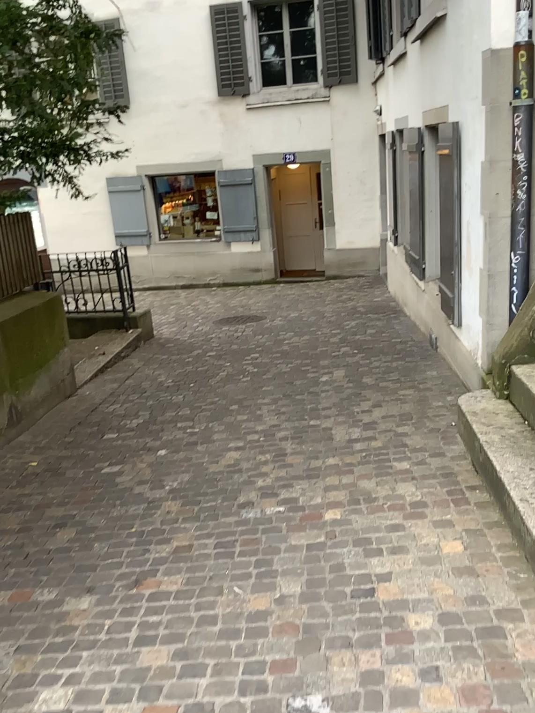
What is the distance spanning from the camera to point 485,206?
453 cm

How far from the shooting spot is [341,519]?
3431 mm

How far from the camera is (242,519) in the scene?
3.57m

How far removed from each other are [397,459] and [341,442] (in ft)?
1.62

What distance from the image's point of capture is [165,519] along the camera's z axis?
144 inches

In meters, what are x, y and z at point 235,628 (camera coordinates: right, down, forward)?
(-0.11, 0.97, 2.65)

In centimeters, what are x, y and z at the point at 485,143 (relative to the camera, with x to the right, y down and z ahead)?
(130, -127, 445)

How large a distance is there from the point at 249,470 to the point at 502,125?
2453 mm

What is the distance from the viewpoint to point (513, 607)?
2550 mm

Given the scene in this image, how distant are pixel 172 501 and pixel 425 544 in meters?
1.40

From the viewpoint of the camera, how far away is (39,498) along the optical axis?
4141mm

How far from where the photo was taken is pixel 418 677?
2.25 metres

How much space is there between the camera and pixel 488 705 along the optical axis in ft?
6.85

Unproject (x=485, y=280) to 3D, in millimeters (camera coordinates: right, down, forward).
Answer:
(1345, -468, 4592)

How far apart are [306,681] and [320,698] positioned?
0.10 m

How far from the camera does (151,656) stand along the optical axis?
2.55 meters
